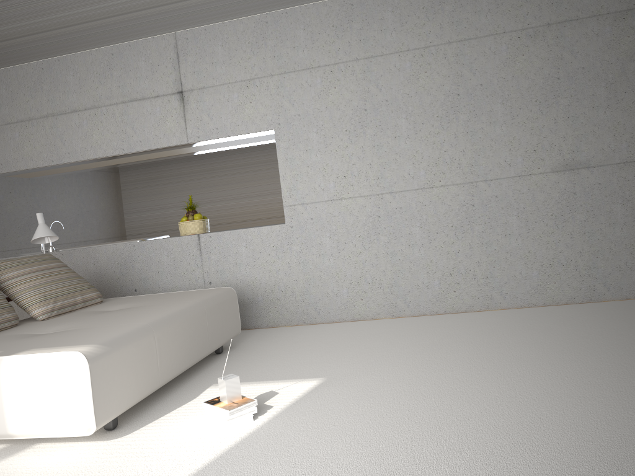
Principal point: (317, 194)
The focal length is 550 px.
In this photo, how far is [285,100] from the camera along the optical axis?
5.47 meters

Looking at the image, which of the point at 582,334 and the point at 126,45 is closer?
the point at 582,334

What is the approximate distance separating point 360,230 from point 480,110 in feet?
5.21

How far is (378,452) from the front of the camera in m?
2.42

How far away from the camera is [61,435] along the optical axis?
2.88 metres

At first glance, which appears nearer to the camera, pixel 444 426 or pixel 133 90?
pixel 444 426

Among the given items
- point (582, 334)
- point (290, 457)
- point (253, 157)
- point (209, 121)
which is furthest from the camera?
point (253, 157)

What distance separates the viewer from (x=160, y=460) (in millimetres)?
2620

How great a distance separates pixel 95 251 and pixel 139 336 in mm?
2909

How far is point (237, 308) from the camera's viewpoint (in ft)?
16.0

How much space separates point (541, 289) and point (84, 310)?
3.95 m

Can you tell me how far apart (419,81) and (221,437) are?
11.9ft

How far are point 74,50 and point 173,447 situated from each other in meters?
4.65

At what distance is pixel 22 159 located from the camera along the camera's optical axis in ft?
20.1

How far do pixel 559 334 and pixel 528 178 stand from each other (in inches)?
61.4

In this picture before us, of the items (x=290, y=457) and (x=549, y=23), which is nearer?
(x=290, y=457)

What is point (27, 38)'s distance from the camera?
17.7ft

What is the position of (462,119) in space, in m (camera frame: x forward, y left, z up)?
(5.09, -1.35, 0.69)

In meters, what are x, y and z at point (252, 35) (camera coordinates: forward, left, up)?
(5.55, 0.66, 1.61)

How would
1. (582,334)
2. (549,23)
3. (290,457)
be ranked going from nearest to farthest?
(290,457), (582,334), (549,23)

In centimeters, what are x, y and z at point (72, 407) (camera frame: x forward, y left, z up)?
(283, 126, -110)

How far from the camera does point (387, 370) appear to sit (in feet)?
11.8

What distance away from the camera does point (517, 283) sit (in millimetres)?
4973
